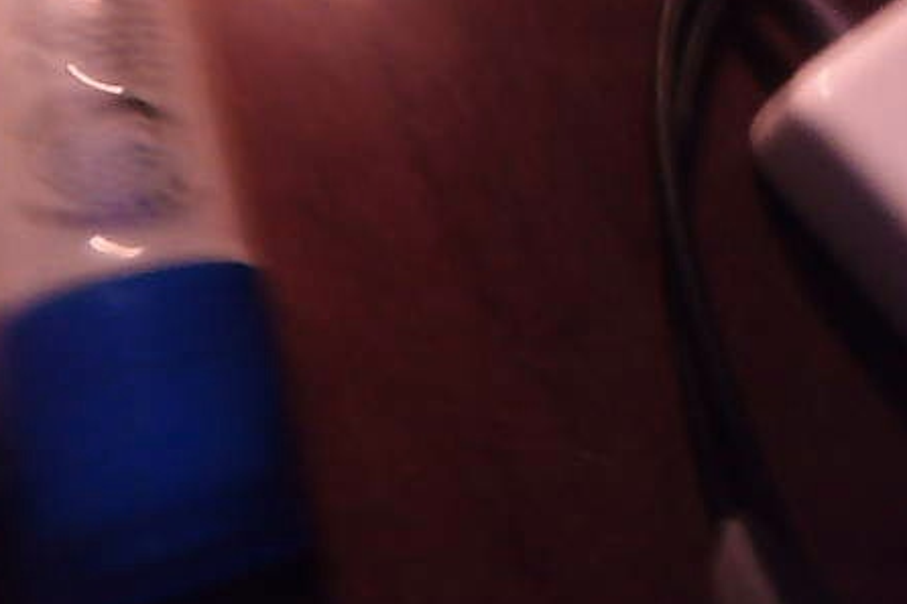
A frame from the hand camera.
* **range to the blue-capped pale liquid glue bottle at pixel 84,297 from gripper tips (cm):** 5.1
